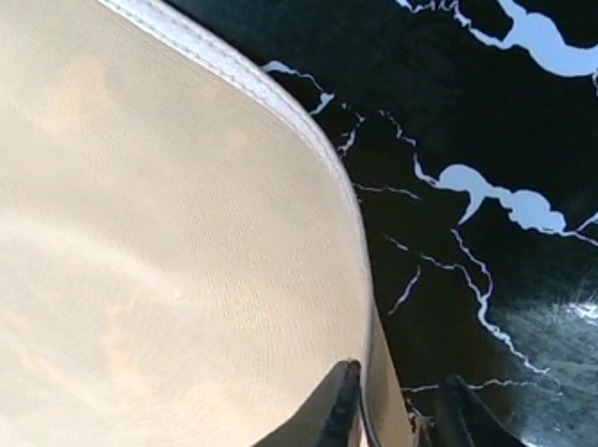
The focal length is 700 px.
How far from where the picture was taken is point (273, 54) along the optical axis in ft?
0.520

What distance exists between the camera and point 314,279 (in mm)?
177

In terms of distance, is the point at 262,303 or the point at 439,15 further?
the point at 262,303

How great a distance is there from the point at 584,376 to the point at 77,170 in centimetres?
13.9

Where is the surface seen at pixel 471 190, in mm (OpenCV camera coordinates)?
(37, -7, 150)

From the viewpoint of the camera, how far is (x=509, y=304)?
15.6 cm

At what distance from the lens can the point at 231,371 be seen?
202mm

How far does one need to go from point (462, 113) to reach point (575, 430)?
0.082 m

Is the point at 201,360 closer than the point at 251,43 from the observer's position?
No

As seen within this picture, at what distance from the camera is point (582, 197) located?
0.139 metres

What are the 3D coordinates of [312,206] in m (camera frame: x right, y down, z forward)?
(0.004, -0.004, 0.169)

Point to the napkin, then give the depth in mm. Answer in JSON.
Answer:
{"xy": [56, 236], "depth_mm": 209}

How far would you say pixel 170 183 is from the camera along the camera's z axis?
184mm

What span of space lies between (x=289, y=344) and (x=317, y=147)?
0.057 m

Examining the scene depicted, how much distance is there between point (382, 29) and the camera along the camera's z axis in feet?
0.477

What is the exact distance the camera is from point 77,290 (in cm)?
21.5

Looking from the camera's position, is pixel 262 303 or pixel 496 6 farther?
pixel 262 303
